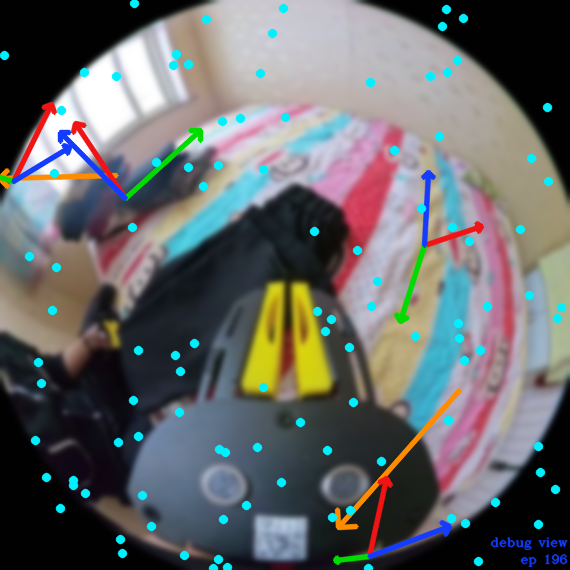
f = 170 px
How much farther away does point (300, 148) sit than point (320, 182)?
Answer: That's about 93 mm.
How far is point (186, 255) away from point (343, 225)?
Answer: Best guess: 394 mm.
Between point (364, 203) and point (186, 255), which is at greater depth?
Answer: Probably point (364, 203).
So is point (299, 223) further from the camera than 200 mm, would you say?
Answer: yes
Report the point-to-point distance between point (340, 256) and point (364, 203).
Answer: That's roughly 218 mm.
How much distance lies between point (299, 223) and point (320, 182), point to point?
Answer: Around 259 mm, point to point.
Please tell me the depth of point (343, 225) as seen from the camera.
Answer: About 364 mm.
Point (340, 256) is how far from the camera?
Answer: About 377 mm.
